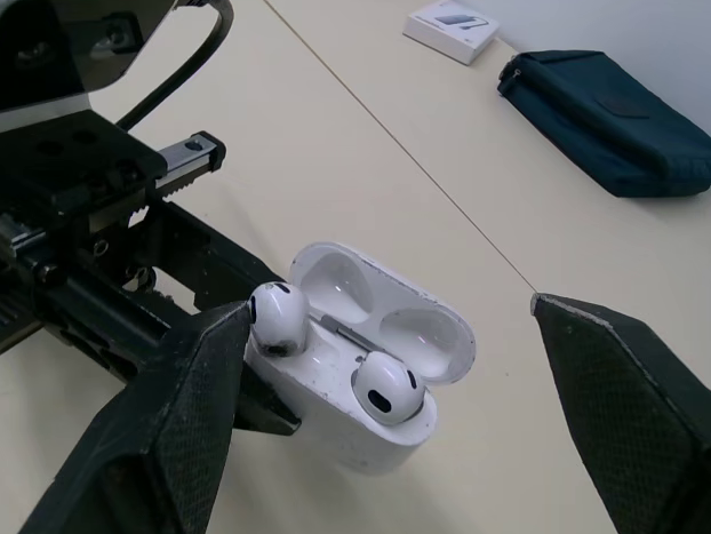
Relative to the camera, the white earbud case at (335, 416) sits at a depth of 10.2 cm.
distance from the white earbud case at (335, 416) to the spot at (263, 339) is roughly 2.4 cm
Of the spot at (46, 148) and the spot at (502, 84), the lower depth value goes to the spot at (46, 148).
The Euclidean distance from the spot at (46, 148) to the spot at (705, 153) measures 57.1 cm.
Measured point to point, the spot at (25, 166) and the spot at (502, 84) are 52.4 cm apart.
